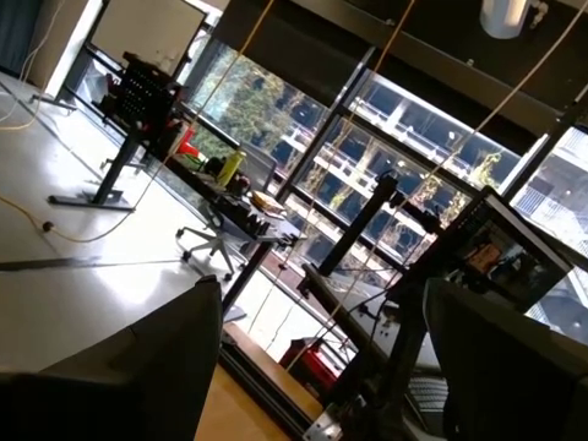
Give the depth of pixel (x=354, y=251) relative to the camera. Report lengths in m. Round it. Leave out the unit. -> 1.4
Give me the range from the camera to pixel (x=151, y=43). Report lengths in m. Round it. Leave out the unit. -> 3.9
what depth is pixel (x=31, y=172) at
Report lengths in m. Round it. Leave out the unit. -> 3.0
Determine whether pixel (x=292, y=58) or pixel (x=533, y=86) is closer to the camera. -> pixel (x=533, y=86)
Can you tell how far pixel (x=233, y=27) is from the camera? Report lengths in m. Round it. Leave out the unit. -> 3.8
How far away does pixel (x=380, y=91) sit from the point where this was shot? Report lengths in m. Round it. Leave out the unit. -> 3.5
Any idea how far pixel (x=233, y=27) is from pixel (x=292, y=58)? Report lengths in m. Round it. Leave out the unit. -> 0.7
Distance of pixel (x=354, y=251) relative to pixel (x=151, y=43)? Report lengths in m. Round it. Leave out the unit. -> 3.5
